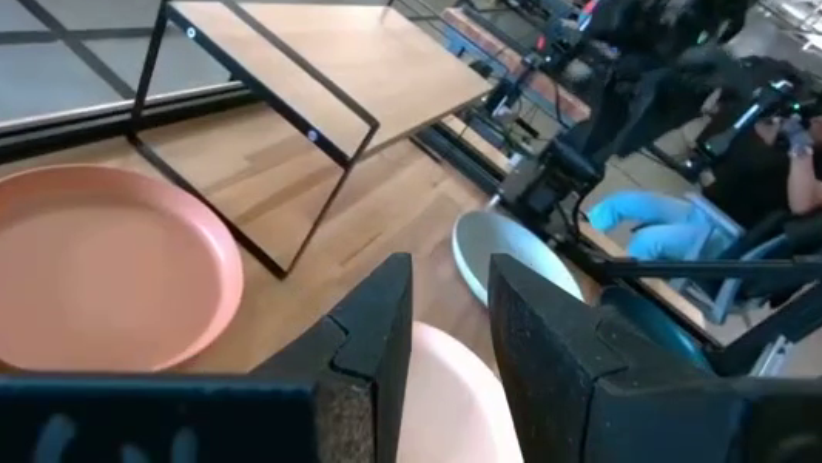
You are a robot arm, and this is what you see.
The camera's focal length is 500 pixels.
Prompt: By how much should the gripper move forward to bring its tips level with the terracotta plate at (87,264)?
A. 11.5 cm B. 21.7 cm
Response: B.

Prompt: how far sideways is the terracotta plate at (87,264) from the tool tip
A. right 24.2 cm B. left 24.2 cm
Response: B.

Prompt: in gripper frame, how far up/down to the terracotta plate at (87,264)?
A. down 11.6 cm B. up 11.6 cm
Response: A.

